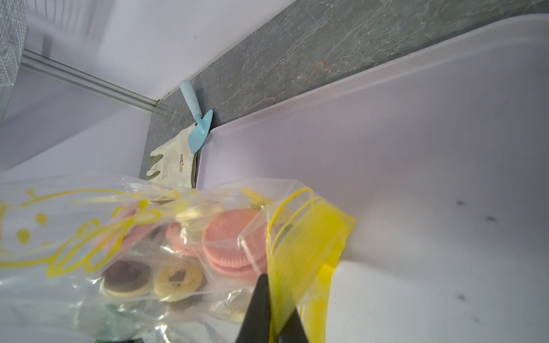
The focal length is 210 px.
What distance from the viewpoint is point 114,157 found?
630 millimetres

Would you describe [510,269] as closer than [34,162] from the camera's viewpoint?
Yes

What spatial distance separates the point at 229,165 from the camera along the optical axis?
30.6cm

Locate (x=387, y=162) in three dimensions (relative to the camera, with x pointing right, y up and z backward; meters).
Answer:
(0.087, 0.007, -0.166)

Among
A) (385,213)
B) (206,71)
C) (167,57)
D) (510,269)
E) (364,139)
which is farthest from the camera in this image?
(167,57)

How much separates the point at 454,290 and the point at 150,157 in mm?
610

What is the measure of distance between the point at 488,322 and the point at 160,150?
0.574 m

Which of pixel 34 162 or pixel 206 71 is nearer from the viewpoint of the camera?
pixel 206 71

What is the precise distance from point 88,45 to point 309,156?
0.569 metres

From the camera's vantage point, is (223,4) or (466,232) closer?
(466,232)

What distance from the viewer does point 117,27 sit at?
0.398 m

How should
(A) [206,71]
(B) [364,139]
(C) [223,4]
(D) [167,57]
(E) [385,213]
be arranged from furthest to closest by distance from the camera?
(D) [167,57], (A) [206,71], (C) [223,4], (B) [364,139], (E) [385,213]

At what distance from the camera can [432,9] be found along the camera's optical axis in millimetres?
165

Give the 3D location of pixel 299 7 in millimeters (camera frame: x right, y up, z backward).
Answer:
(32, 200, -274)

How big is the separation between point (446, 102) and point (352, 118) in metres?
0.065

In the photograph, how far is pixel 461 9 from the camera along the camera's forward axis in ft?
0.501

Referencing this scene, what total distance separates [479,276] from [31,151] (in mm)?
834

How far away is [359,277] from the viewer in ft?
0.545

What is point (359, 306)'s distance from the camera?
0.534 ft

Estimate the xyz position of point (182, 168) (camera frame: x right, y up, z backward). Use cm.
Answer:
(-18.4, 0.6, -41.8)

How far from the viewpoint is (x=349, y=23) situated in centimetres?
21.6

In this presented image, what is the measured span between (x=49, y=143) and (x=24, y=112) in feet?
0.269

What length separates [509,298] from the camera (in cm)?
11.6
